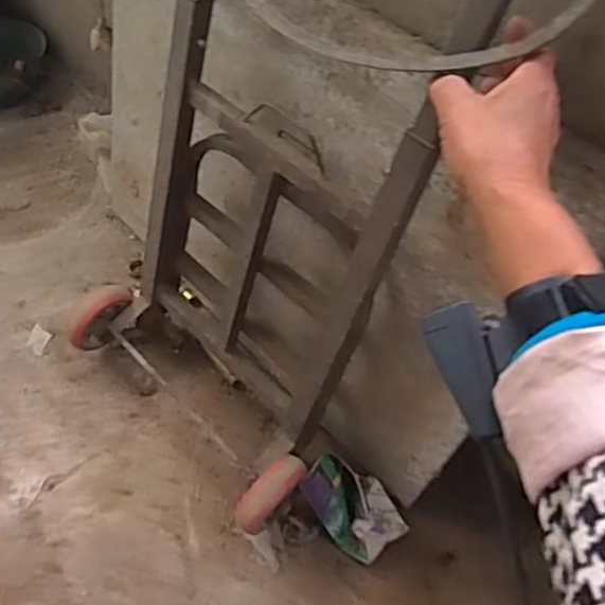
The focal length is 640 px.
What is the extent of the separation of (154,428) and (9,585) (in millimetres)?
219

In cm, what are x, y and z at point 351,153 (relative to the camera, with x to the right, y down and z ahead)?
(4.3, -13.7, 57.3)

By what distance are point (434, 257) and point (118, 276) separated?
0.53 metres

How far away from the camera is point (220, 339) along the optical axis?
0.76m

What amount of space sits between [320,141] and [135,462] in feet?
1.49

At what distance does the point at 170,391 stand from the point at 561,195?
54.8 centimetres

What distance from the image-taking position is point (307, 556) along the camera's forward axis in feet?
2.47

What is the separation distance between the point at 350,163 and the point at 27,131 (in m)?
0.73

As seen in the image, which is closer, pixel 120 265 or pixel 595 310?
pixel 595 310

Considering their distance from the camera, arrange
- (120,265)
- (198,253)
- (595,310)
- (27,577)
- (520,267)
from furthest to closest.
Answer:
(120,265), (198,253), (27,577), (520,267), (595,310)

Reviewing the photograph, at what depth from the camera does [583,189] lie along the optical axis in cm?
44.4

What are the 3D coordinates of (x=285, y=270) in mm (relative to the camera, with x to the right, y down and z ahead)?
(-19, -36, 660)

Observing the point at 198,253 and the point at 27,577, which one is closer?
the point at 27,577

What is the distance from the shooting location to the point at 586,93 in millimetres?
436

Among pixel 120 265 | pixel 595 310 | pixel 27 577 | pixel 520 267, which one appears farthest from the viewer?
pixel 120 265

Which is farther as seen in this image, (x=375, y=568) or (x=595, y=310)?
(x=375, y=568)

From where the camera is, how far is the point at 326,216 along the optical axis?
575 mm

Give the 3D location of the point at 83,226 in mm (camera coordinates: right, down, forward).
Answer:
(-341, -121, 966)

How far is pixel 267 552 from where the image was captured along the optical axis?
752 millimetres

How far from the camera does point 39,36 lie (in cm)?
106.9

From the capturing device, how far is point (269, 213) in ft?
2.02

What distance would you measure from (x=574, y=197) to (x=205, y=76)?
1.280 ft

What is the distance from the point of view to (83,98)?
42.87 inches
